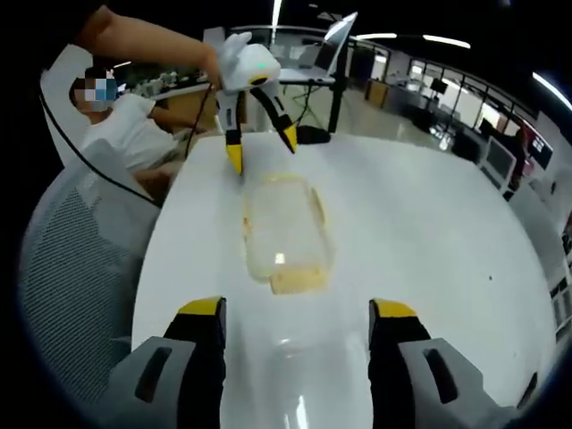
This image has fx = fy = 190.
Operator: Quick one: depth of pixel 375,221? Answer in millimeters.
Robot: 277
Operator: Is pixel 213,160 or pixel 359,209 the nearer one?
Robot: pixel 359,209
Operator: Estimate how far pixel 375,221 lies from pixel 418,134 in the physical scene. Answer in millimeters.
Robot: 4109
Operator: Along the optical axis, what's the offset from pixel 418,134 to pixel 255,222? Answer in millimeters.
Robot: -2795
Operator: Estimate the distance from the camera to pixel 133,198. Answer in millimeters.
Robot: 211
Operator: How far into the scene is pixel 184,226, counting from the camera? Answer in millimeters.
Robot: 244
